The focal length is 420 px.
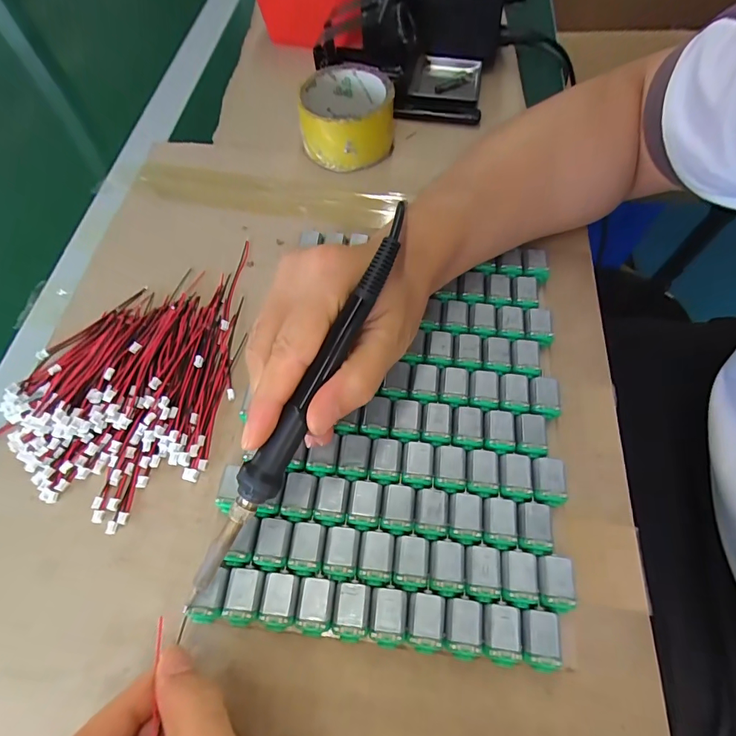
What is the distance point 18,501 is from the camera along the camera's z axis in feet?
0.85

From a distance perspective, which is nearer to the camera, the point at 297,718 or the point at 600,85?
the point at 297,718

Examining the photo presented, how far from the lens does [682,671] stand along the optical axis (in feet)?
1.16

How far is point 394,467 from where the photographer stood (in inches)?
9.91

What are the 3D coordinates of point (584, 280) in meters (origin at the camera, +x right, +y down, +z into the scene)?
(0.173, -0.070, 0.336)

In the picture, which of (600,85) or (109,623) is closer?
(109,623)

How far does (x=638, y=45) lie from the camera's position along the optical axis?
79.7 centimetres

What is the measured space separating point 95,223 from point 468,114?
0.36m

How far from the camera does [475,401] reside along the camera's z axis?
27.0cm

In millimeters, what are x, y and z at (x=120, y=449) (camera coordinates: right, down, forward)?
(-157, 52, 267)

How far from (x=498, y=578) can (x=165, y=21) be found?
39.17 inches

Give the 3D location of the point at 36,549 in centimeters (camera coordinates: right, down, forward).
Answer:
(-19.5, 10.6, 24.7)

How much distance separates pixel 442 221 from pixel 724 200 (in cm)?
19.5

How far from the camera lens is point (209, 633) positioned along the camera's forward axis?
22.6cm

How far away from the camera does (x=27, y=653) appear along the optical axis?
22.4 cm

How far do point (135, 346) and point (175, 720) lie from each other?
0.705 feet

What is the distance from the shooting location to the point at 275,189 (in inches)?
14.90

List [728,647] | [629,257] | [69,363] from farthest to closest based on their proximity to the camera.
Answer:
[629,257], [728,647], [69,363]

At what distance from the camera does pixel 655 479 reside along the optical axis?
0.39 m

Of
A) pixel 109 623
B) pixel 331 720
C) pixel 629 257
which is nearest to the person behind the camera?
pixel 331 720

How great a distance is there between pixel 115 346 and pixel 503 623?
0.956 ft

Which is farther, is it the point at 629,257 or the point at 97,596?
the point at 629,257

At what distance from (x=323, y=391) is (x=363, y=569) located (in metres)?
0.10
